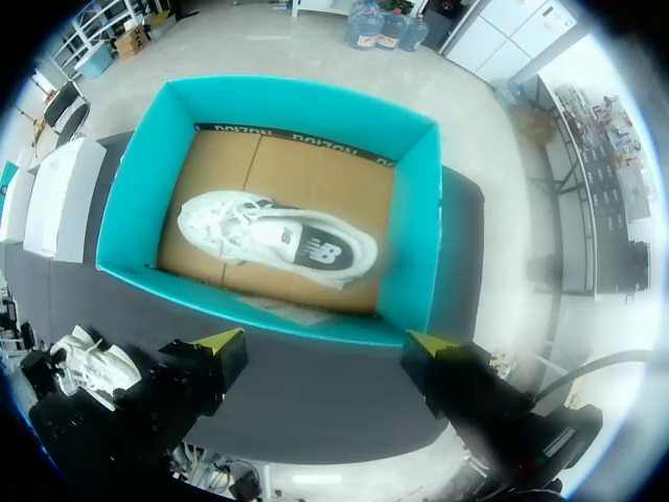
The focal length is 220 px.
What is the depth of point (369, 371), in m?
0.351
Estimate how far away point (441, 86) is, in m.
0.430
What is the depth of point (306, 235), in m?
0.264
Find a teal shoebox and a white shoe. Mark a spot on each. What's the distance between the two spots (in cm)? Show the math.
Teal shoebox: pixel (338, 115), depth ≈ 27.2 cm
White shoe: pixel (237, 227), depth ≈ 25.6 cm
Difference in the image plane ≈ 20.7 cm
Depth difference = 27.2 - 25.6 = 1.6 cm
Total distance = √(difference in the image plane² + depth difference²) = √(20.7² + 1.6²) = 20.8 cm
